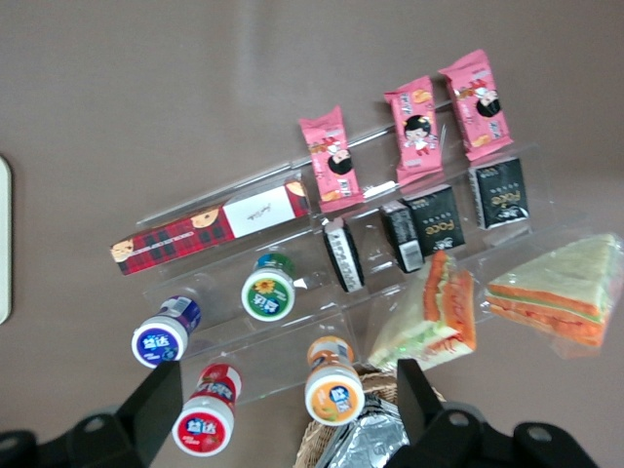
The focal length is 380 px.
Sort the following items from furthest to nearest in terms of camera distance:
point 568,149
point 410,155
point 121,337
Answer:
point 121,337 → point 568,149 → point 410,155

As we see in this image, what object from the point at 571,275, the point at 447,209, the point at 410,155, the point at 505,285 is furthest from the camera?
the point at 410,155

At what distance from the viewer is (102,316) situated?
0.57m

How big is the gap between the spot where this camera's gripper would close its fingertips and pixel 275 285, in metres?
0.24

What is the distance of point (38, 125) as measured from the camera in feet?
1.69

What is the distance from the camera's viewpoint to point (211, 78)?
1.661 feet

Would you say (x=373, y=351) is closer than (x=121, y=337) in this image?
Yes

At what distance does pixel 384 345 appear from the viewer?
38.2 centimetres

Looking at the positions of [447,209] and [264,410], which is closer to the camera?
[447,209]

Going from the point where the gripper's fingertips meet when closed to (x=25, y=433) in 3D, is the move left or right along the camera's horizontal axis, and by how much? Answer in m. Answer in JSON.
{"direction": "left", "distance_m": 0.064}

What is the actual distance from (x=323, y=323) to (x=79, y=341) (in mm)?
385

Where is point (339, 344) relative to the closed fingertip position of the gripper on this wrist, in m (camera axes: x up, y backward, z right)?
(-0.067, -0.256, 0.035)

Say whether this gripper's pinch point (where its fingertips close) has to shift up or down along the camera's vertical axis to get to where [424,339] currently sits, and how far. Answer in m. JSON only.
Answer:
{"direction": "down", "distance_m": 0.040}

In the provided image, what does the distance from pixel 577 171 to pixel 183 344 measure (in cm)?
58.1

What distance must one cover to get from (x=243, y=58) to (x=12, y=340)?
1.823 ft

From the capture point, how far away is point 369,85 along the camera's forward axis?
512 mm

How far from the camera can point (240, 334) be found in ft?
1.80

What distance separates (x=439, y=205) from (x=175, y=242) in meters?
0.31

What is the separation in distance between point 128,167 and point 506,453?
558 mm

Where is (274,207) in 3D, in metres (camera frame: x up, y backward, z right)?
(0.031, -0.430, -0.048)

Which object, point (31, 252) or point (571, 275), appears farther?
point (31, 252)

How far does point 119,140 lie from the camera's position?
52.1 cm

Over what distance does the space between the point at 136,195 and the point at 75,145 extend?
106 millimetres

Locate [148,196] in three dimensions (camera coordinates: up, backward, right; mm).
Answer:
(55, -538, -241)

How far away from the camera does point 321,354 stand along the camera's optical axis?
39.2 centimetres

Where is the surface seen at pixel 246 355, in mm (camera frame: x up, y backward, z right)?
(-177, -547, -102)

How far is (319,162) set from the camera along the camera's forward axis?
0.47 metres
